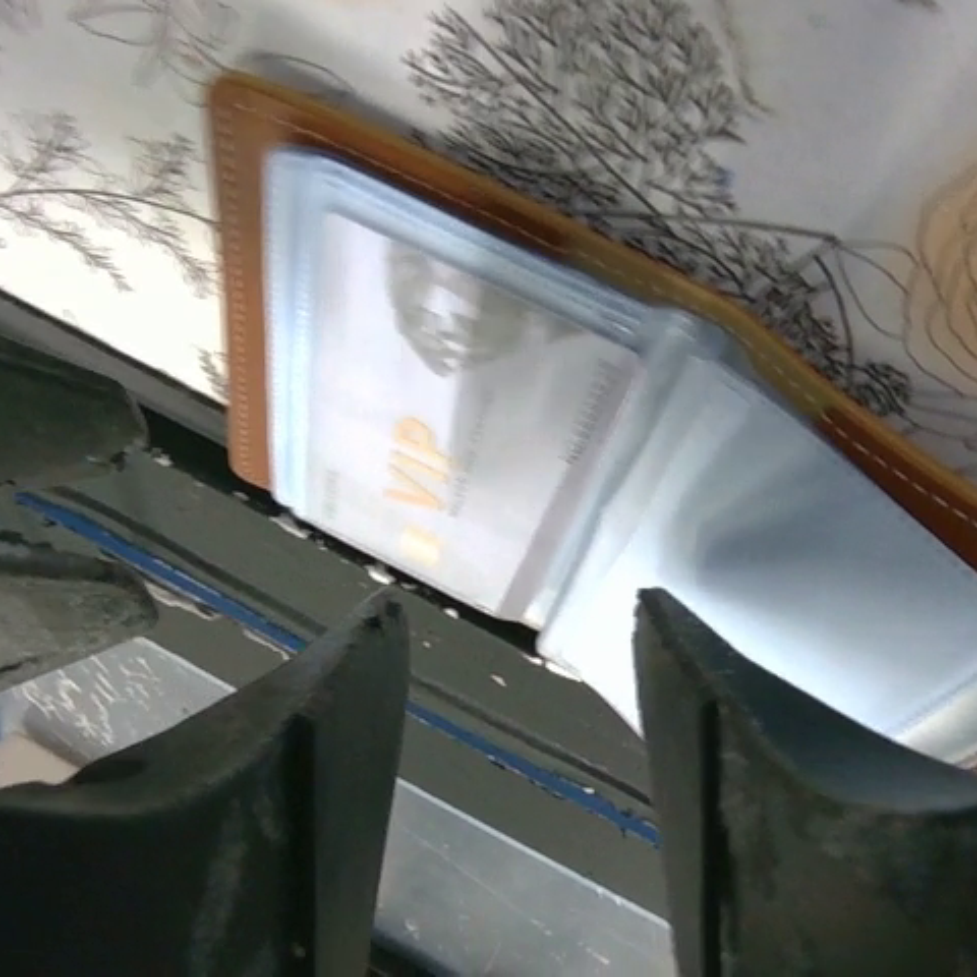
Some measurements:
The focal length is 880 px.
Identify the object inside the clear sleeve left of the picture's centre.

It is a VIP card with a picture of a face on it.

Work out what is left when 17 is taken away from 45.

28

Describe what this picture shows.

Dark gripper fingers are in front of an open brown wallet with clear plastic sleeves and a VIP card, lying on a plant-patterned surface beside a dark, worn edge with a blue stripe.

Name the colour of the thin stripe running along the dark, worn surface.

Blue

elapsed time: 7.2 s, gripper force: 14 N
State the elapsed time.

7.2 s

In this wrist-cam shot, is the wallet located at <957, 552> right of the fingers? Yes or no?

yes

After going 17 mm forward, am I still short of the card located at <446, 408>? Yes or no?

yes

